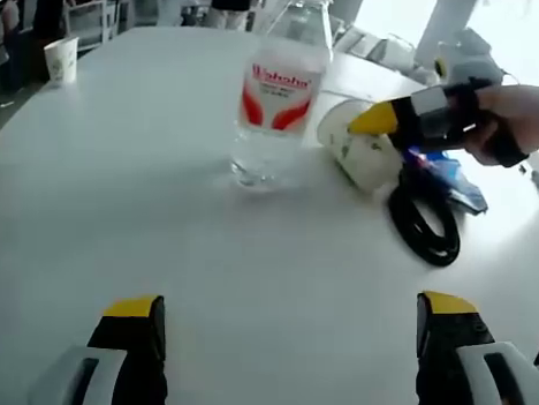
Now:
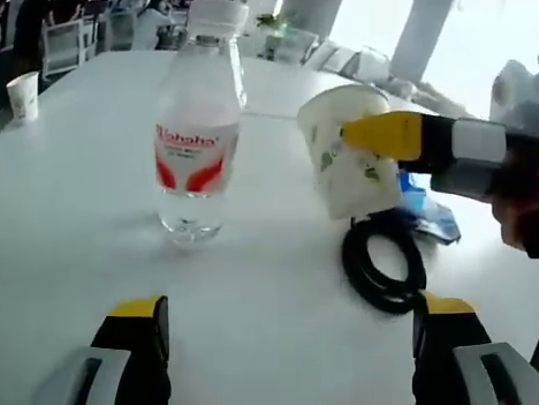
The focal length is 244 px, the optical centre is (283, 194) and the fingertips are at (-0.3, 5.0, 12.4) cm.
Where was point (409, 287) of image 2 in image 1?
[449, 245]
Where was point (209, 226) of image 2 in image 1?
[277, 172]
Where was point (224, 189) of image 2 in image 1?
[303, 133]
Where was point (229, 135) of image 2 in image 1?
[316, 82]
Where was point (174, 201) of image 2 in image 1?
[255, 140]
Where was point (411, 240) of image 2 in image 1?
[447, 206]
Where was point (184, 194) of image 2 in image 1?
[269, 132]
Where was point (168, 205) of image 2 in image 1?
[247, 146]
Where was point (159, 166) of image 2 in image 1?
[247, 105]
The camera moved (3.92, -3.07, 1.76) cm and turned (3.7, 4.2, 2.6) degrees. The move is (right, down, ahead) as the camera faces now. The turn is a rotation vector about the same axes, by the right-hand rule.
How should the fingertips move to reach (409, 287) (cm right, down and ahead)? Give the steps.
Same point in image 1: (449, 245)
Lens distortion: too large to triangulate
Depth by eye ≈ 20.6 cm
Right of the camera ≈ 12.4 cm
Down from the camera ≈ 9.3 cm
From the fingertips = (right, down, depth) − fingertips = (12.4, 9.3, 20.6) − (-0.3, 5.0, 12.4) = (12.7, 4.3, 8.2) cm
Would closing now pinch that exact spot? no
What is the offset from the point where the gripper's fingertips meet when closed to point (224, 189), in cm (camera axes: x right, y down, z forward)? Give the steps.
Same point in image 1: (303, 133)
Lens distortion: small
Corrected for the turn = (303, 133) rotated by (-3.7, -4.2, -2.6) degrees = (283, 149)
Disparity in x = 283 − 224 = 59 px
Pixels from centre = 283 − 283 = 0 px
Depth = (focal length × move right − pixels from centre × move ahead) / disparity = (244 × 3.92 − 0 × 1.76) / 59 = (956.48 − 0) / 59 = 956.48 / 59 = 16.2 cm
Right of the camera = (x − centre x) × depth / focal length = (224 − 283) × 16.2 / 244 = -3.9 cm
Down from the camera = (y − centre y) × depth / focal length = (189 − 194) × 16.2 / 244 = -0.3 cm
From the fingertips = (right, down, depth) − fingertips = (-3.9, -0.3, 16.2) − (-0.3, 5.0, 12.4) = (-3.6, -5.3, 3.8) cm
Would closing now pinch that exact spot? no
